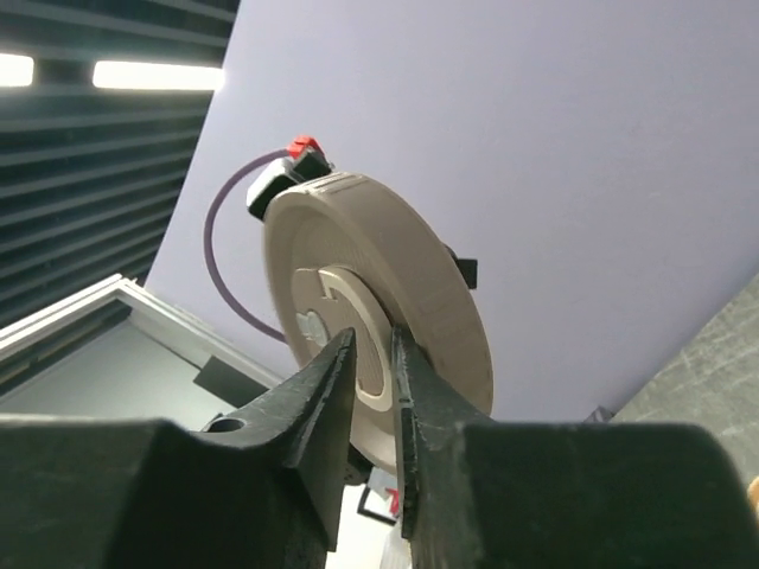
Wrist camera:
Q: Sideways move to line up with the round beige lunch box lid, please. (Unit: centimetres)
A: 0.6 centimetres left
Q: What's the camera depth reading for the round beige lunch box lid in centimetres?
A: 15.6 centimetres
